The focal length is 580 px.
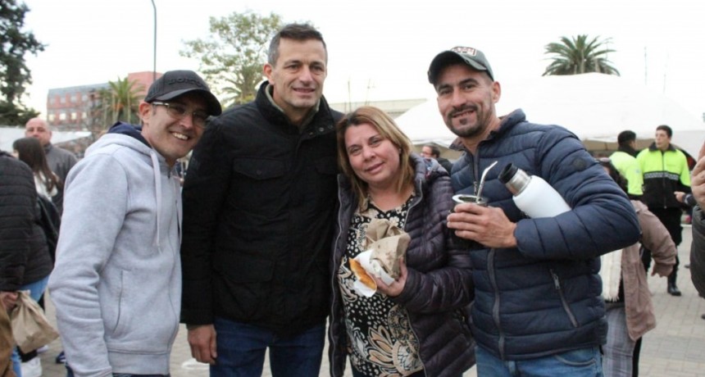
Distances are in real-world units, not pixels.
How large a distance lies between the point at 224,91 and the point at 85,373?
36604mm

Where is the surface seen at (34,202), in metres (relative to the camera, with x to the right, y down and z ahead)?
(-2.35, 0.11, 4.26)

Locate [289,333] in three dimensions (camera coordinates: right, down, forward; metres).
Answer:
(-0.32, 0.73, 2.92)

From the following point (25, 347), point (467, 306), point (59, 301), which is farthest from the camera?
point (25, 347)

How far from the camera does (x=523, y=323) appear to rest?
2.31 m

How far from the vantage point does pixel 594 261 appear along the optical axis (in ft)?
7.71

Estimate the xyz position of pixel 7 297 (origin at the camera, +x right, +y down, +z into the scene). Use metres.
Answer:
(-2.52, 0.80, 4.22)

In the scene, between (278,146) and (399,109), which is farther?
(399,109)

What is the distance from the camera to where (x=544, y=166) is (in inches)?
90.2

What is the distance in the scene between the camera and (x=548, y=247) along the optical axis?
2137 mm

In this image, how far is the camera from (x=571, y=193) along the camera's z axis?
2.20 metres

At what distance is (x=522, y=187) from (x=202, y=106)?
4.67 feet

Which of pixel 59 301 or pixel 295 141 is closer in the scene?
pixel 59 301

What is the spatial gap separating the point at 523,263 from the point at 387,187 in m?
0.85

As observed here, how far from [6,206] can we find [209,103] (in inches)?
89.9

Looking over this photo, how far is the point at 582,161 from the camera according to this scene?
2.21m

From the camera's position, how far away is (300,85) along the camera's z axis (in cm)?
284

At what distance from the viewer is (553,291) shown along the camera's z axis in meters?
2.28

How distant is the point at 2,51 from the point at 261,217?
36063 mm

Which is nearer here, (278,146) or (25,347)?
(278,146)

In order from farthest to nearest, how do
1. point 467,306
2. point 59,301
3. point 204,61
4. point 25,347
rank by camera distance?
point 204,61, point 25,347, point 467,306, point 59,301

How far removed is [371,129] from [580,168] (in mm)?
1027

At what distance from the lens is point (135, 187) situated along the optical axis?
2.32m
